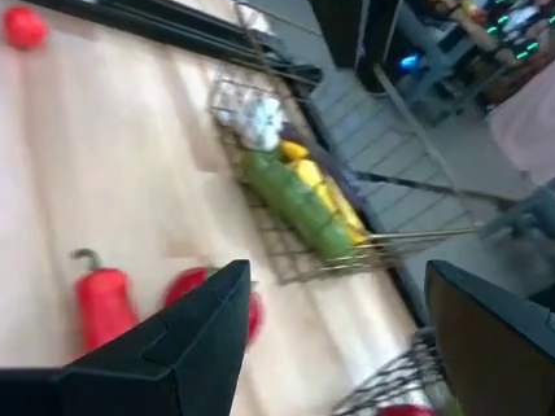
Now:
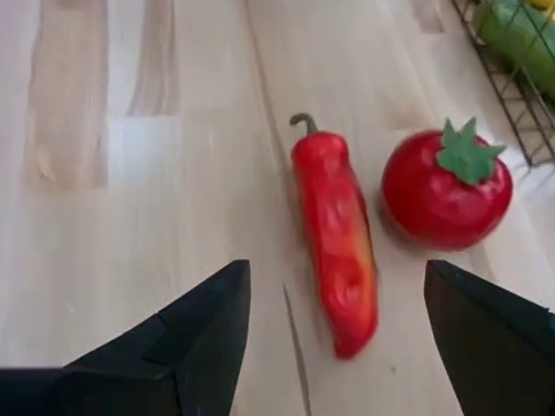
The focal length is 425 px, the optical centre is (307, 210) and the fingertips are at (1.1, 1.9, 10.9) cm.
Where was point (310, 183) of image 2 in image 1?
[91, 315]
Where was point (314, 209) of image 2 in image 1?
[94, 340]
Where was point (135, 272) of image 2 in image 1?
out of view
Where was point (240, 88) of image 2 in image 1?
[20, 218]
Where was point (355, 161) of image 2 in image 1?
[135, 287]
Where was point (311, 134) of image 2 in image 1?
[95, 269]
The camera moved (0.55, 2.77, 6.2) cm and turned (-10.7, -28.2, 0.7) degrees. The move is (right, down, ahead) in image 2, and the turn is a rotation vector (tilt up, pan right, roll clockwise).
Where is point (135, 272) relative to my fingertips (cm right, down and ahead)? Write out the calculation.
Same point in image 1: out of view, so can't triangulate
Depth by eye ~ 21.6 cm
Right of the camera = (x - centre x) * depth / focal length = (135 - 307) * 21.6 / 425 = -8.7 cm
Down from the camera = (y - centre y) * depth / focal length = (272 - 210) * 21.6 / 425 = 3.2 cm
From the fingertips = (right, down, depth) - fingertips = (-8.7, 3.2, 21.6) - (1.1, 1.9, 10.9) = (-9.8, 1.3, 10.7) cm
Between the fingers? no
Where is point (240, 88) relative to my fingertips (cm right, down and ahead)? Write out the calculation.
Same point in image 1: (20, 218)
Lens distortion: small
Corrected for the turn = (20, 218) rotated by (10.7, 28.2, -0.7) degrees = (262, 144)
Parallax in y = 144 - 88 = 56 px
Pixels from centre = 144 - 210 = -66 px
Depth = (focal length * move down - pixels from centre * move ahead) / parallax = (425 * 2.77 - (-66) * 6.2) / 56 = (1177.25 - (-409.2)) / 56 = 1586.45 / 56 = 28.3 cm
Right of the camera = (x - centre x) * depth / focal length = (240 - 307) * 28.3 / 425 = -4.5 cm
Down from the camera = (y - centre y) * depth / focal length = (88 - 210) * 28.3 / 425 = -8.1 cm
From the fingertips = (right, down, depth) - fingertips = (-4.5, -8.1, 28.3) - (1.1, 1.9, 10.9) = (-5.6, -10.0, 17.4) cm
Between the fingers? no
